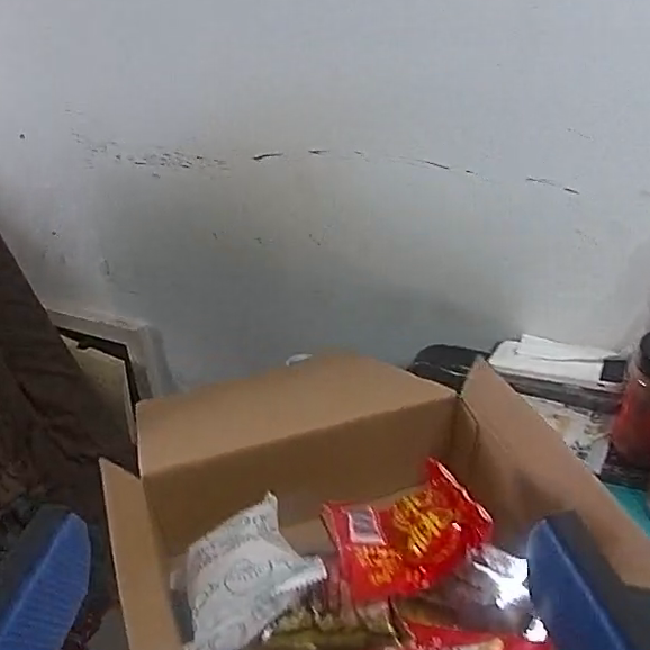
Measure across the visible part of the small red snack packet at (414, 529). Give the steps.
Real size ≈ 8.3 cm
Edge pixels: (340, 563), (476, 502)
Apparent size = √((476 − 340)² + (563 − 502)²) = 149 px
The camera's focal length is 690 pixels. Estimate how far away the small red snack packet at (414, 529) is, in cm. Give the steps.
Depth = focal length × real size ÷ apparent size = 690 × 8.3 ÷ 149 = 38.4 cm
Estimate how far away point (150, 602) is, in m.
0.33
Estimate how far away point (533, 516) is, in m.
0.42
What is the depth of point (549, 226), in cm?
63.8
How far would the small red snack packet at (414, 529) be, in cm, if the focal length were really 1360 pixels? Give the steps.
Depth = focal length × real size ÷ apparent size = 1360 × 8.3 ÷ 149 = 75.8 cm
